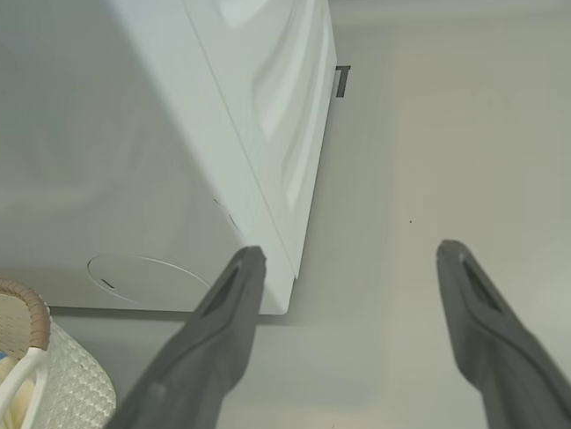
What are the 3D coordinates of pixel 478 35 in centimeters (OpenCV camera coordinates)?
(30.5, -28.5, 65.5)

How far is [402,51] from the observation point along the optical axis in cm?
66.8

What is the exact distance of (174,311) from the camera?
1.531 ft

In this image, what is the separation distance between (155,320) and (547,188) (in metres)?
0.442

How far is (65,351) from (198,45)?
26.1 centimetres

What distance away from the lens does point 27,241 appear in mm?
360

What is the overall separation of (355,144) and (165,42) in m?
0.380

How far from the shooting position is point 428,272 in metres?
0.429

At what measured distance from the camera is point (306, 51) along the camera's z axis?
470 mm

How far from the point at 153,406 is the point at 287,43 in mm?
381

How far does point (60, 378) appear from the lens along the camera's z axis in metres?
0.350

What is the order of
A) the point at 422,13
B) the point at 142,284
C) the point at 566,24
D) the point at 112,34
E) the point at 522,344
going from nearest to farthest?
1. the point at 522,344
2. the point at 112,34
3. the point at 142,284
4. the point at 566,24
5. the point at 422,13

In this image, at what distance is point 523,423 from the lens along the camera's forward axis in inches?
2.51

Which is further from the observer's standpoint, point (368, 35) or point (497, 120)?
point (368, 35)

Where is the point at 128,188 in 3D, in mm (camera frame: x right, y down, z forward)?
(-92, -15, 277)

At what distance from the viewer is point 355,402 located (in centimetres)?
37.4

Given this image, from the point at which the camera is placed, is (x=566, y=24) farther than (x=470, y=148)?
Yes

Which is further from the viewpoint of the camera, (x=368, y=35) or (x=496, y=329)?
(x=368, y=35)

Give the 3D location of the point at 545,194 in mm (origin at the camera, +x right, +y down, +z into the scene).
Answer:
(287, -22, 451)

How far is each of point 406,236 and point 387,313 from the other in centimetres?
9.0

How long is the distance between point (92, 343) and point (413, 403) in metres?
0.317

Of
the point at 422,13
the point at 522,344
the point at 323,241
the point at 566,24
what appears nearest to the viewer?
the point at 522,344

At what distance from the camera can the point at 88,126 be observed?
0.780 feet
